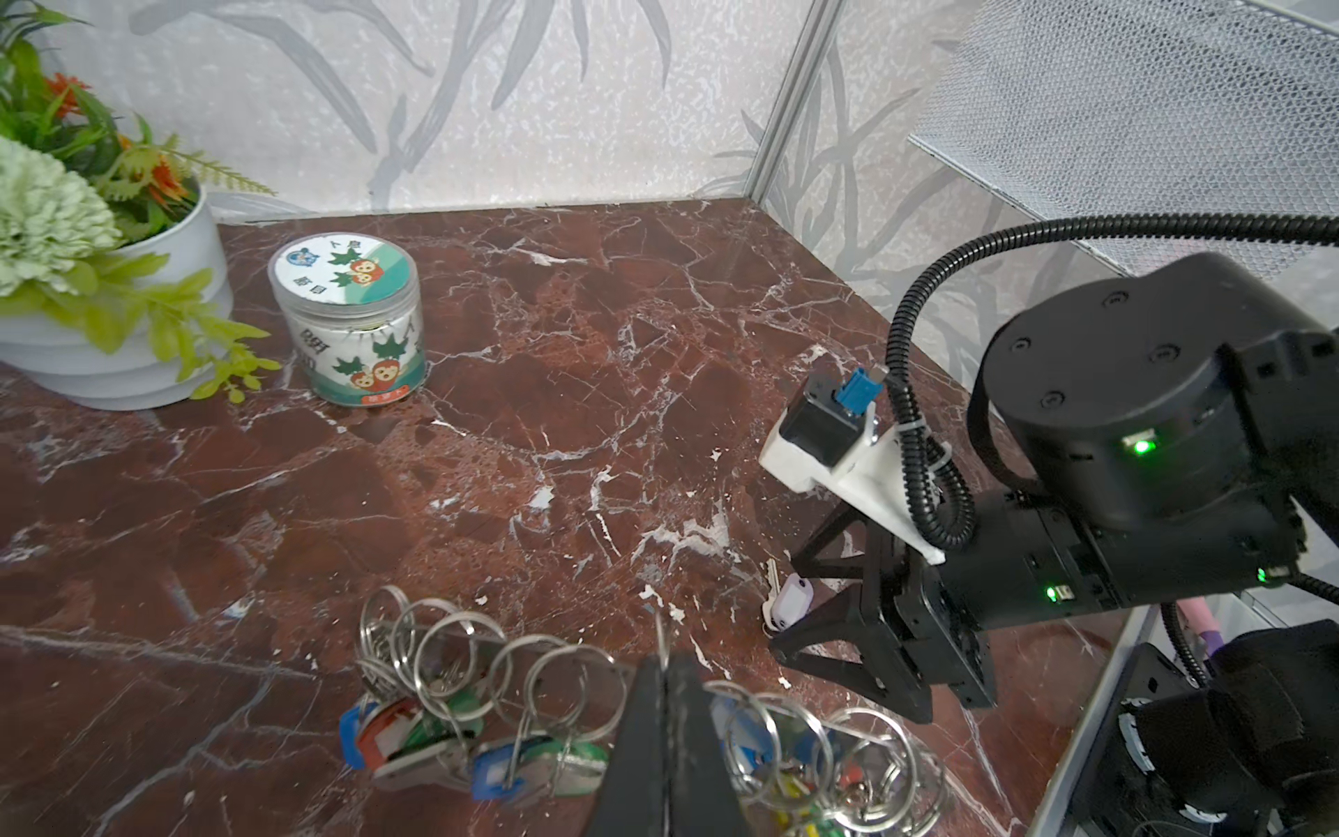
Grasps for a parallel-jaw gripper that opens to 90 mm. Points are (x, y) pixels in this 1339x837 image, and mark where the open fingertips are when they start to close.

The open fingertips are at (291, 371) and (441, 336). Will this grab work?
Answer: No

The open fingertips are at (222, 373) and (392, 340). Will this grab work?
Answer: No

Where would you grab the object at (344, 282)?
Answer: [[275, 314], [424, 302]]

